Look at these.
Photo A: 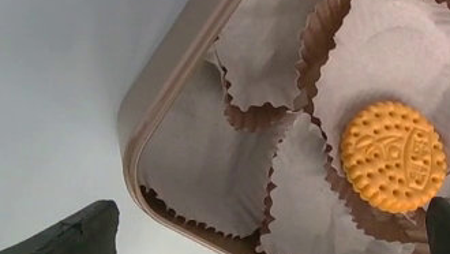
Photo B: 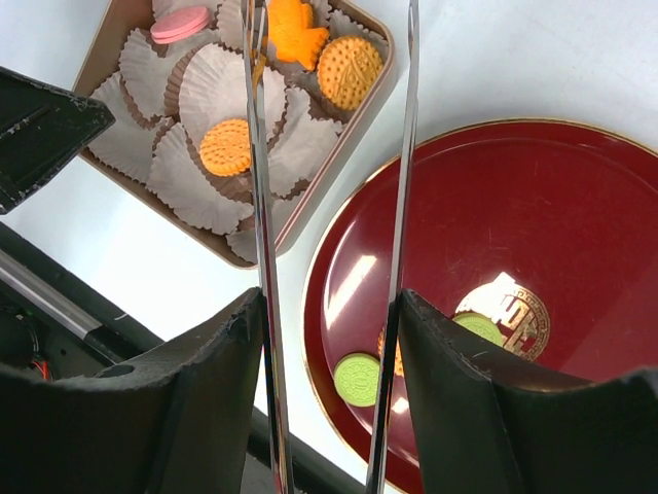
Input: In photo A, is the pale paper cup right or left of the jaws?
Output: right
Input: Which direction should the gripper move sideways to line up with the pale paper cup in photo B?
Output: left
